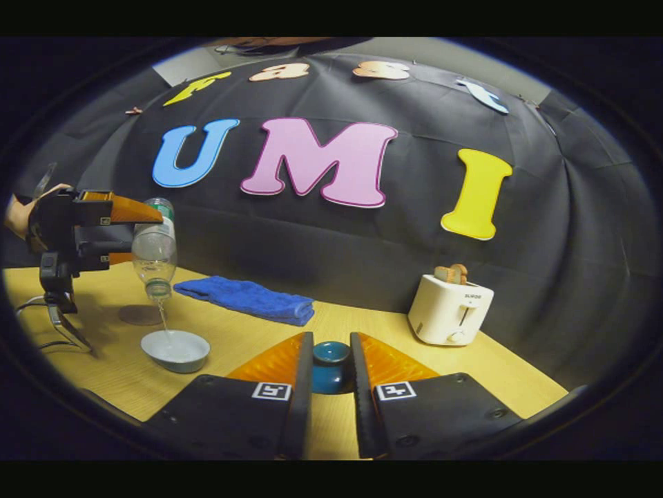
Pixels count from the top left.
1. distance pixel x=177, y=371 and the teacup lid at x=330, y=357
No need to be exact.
7in
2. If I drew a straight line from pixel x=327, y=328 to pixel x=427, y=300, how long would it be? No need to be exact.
9in
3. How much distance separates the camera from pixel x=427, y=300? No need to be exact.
16in
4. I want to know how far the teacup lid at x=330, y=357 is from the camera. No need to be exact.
4in
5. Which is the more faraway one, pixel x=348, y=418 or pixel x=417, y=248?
pixel x=417, y=248
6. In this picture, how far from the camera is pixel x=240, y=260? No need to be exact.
21in
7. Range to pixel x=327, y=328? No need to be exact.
15in
